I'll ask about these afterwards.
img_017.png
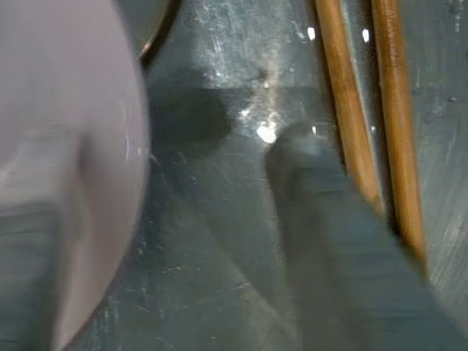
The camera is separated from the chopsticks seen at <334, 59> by 0.158 m.
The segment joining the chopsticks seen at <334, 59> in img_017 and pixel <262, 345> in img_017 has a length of 0.094 m.
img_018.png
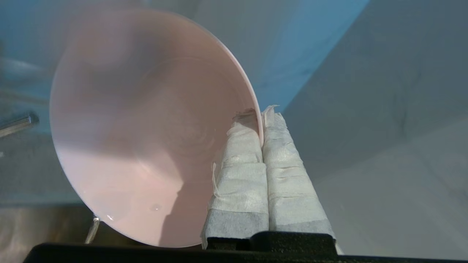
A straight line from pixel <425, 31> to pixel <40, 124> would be 0.484 m long.
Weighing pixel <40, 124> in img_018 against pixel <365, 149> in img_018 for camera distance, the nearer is pixel <40, 124> in img_018.
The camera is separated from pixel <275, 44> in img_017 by 0.152 m.
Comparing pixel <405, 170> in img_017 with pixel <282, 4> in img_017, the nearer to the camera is pixel <282, 4> in img_017.
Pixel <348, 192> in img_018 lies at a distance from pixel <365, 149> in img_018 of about 0.067 m.
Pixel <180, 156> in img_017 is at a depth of 0.153 m.
